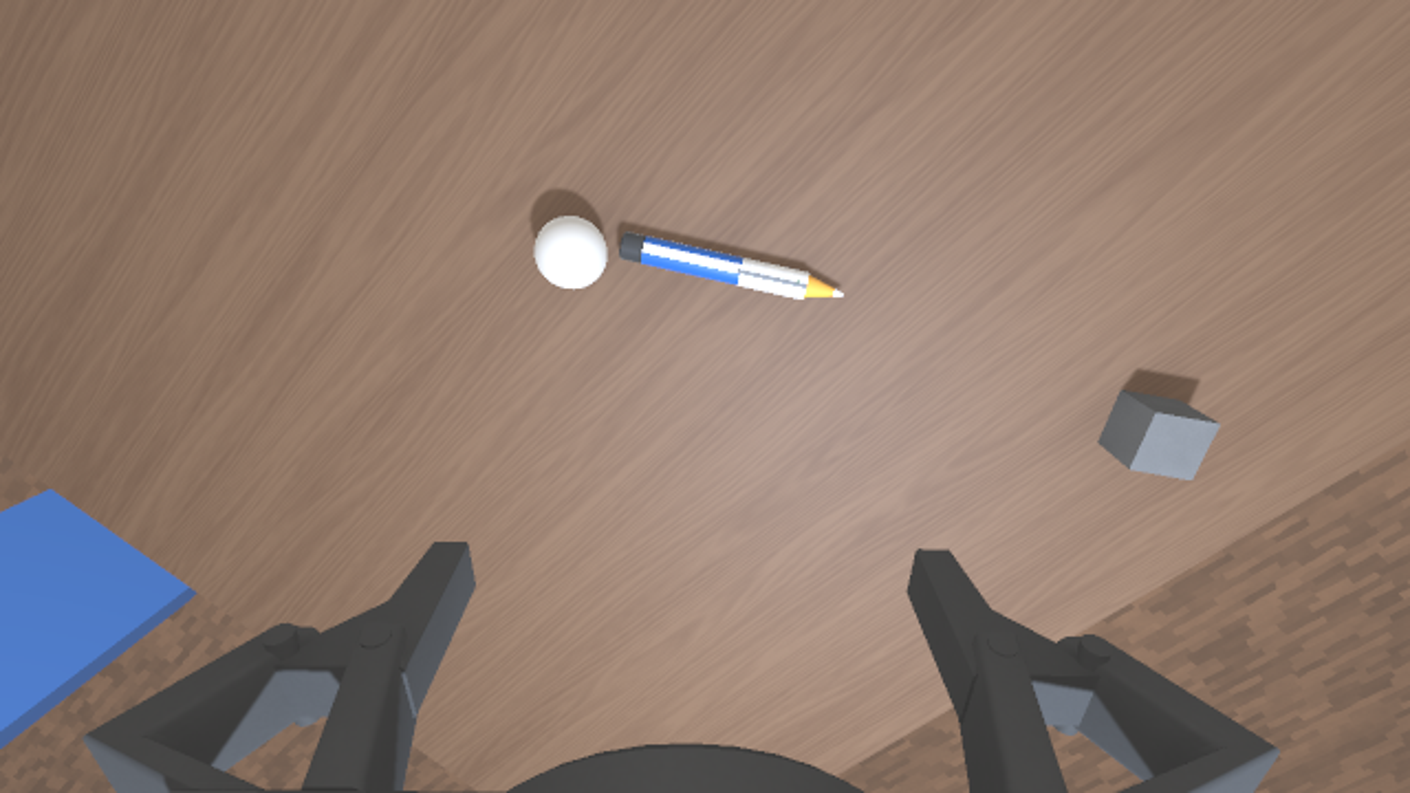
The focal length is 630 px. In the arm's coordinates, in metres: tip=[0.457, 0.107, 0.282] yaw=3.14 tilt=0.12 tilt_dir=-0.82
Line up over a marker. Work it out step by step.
Marker: pixel (723, 267)
Spot straight below the gripper: (735, 295)
Offset right in the picture ≈ -0.007 m
Offset up in the picture ≈ 0.018 m
Picture right, in the arm's axes = (cos(yaw), sin(yaw)) = (cos(3.14), sin(3.14)) = (-1.000, 0.002)
Picture up, in the arm's axes = (-sin(yaw), cos(yaw)) = (-0.002, -1.000)
Move = offset right · picture right + offset up · picture up = -0.007 · (-1.000, 0.002) + 0.018 · (-0.002, -1.000) = (0.007, -0.018) m
Goal = tip + move = (0.457, 0.107) + (0.007, -0.018) = (0.464, 0.089) m
Distance to move = √(0.007² + (-0.018)²) = 0.019 m
Lined up to begin with (within 0.02 m)? 0.019 < 0.02, so yes
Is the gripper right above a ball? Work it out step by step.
Ball: pixel (571, 252)
Spot straight below the gripper: (735, 295)
Offset right in the picture ≈ -0.087 m
Offset up in the picture ≈ 0.027 m
Picture right, in the arm's axes = (cos(yaw), sin(yaw)) = (cos(3.14), sin(3.14)) = (-1.000, 0.002)
Picture up, in the arm's axes = (-sin(yaw), cos(yaw)) = (-0.002, -1.000)
Move = offset right · picture right + offset up · picture up = -0.087 · (-1.000, 0.002) + 0.027 · (-0.002, -1.000) = (0.087, -0.027) m
Goal = tip + move = (0.457, 0.107) + (0.087, -0.027) = (0.544, 0.080) m
Distance to move = √(0.087² + (-0.027)²) = 0.091 m
Lined up (within 0.02 m)? 0.091 ≥ 0.02, so no
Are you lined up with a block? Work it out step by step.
Block: pixel (1157, 435)
Spot straight below the gripper: (735, 295)
Offset right in the picture ≈ 0.236 m
Offset up in the picture ≈ -0.062 m
Picture right, in the arm's axes = (cos(yaw), sin(yaw)) = (cos(3.14), sin(3.14)) = (-1.000, 0.002)
Picture up, in the arm's axes = (-sin(yaw), cos(yaw)) = (-0.002, -1.000)
Move = offset right · picture right + offset up · picture up = 0.236 · (-1.000, 0.002) + (-0.062) · (-0.002, -1.000) = (-0.236, 0.062) m
Goal = tip + move = (0.457, 0.107) + (-0.236, 0.062) = (0.221, 0.169) m
Distance to move = √((-0.236)² + 0.062²) = 0.244 m
Lined up (within 0.02 m)? 0.244 ≥ 0.02, so no
